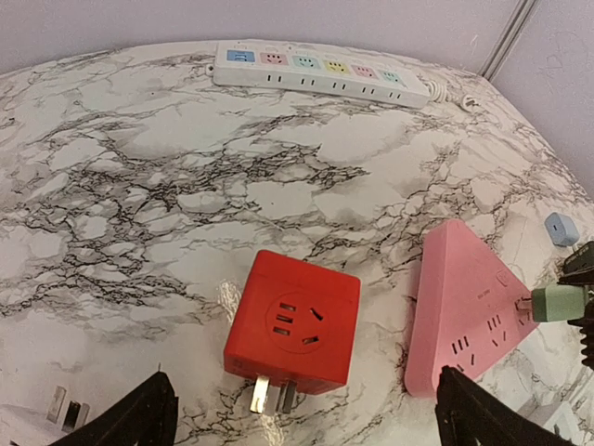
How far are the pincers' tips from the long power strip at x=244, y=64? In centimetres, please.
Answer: 35.0 cm
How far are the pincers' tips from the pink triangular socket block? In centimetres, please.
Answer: 15.1 cm
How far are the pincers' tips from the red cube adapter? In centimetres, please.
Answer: 4.7 cm
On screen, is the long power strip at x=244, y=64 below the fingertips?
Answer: no
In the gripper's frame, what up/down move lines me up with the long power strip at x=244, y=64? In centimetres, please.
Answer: 12.5 cm up
